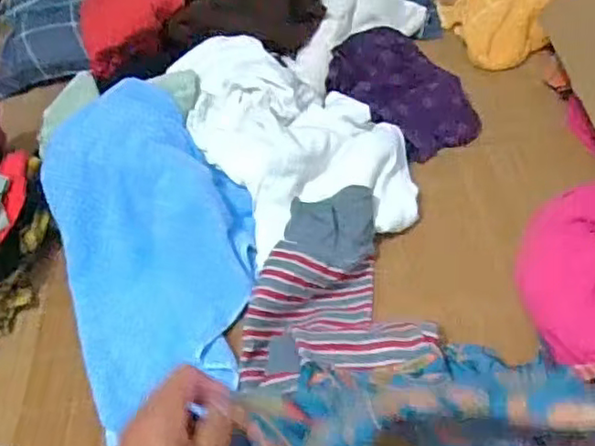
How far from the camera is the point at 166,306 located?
2.195ft

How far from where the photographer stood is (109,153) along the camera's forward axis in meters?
0.72

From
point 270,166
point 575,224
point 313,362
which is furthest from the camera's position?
point 270,166

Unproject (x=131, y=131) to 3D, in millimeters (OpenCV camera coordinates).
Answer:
(-189, -104, 732)

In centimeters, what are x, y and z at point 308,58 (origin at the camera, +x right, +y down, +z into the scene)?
(1.5, -22.0, 86.5)

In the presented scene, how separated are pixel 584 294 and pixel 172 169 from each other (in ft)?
1.45

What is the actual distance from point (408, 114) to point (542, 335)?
0.33 meters

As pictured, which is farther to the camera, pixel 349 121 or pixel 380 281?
pixel 349 121

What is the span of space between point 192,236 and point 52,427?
0.23 meters

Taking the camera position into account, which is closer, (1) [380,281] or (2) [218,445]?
(2) [218,445]

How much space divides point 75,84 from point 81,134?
155 mm

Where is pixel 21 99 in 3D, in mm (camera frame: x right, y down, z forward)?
(-408, -183, 956)

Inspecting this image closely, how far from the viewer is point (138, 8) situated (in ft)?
2.79

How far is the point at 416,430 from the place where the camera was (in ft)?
1.55

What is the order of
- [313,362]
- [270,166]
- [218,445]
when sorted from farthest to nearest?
[270,166]
[313,362]
[218,445]

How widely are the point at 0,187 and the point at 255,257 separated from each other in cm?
28.8

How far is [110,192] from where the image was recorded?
0.71m

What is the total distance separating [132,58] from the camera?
86.3 cm

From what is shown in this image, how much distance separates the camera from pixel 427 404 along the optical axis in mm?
362

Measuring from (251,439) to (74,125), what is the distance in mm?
488

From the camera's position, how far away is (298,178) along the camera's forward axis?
0.71 meters

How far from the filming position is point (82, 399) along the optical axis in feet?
2.05

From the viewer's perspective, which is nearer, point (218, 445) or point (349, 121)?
point (218, 445)
